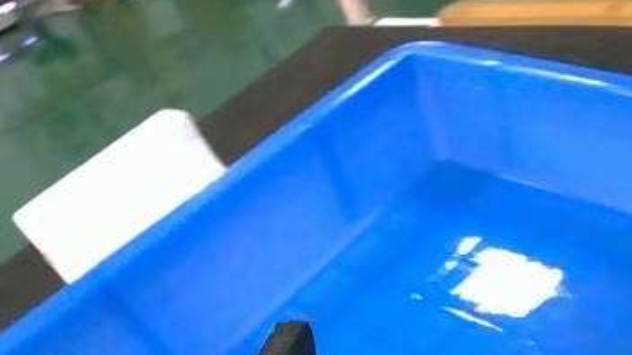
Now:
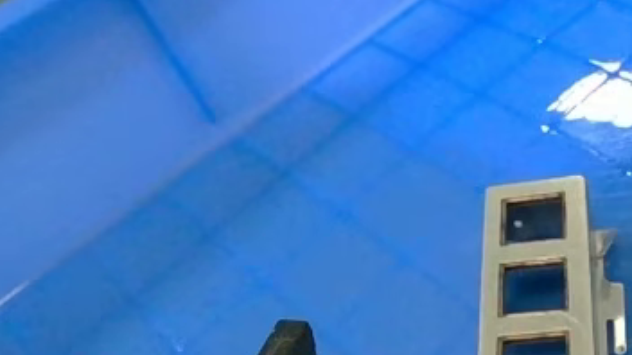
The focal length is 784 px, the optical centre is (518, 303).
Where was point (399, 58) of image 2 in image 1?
[314, 313]
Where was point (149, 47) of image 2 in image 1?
[129, 331]
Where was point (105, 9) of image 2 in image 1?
[98, 311]
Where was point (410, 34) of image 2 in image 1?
[320, 294]
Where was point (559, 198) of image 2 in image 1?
out of view
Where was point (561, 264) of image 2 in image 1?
out of view
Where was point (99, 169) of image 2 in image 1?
out of view
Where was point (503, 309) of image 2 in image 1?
out of view
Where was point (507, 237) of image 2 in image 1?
out of view
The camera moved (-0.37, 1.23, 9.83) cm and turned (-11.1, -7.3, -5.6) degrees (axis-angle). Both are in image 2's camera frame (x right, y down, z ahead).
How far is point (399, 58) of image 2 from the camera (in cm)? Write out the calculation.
In image 1: (314, 313)
Lens distortion: small
With the camera's turn undone = (314, 313) rotated by (11.1, 7.3, 5.6) degrees = (423, 146)
Parallax in y = 146 - 58 = 88 px
Pixels from centre = 146 - 303 = -157 px
Depth = (focal length × move down - pixels from centre × move ahead) / parallax = (784 × 1.23 - (-157) × 9.83) / 88 = (964.32 - (-1543.31)) / 88 = 2507.63 / 88 = 28.5 cm
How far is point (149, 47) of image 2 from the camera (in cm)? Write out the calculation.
In image 1: (129, 331)
Lens distortion: small
With the camera's turn undone = (129, 331) rotated by (11.1, 7.3, 5.6) degrees = (248, 148)
Parallax in y = 148 - 47 = 101 px
Pixels from centre = 148 - 303 = -155 px
Depth = (focal length × move down - pixels from centre × move ahead) / parallax = (784 × 1.23 - (-155) × 9.83) / 101 = (964.32 - (-1523.65)) / 101 = 2487.97 / 101 = 24.6 cm
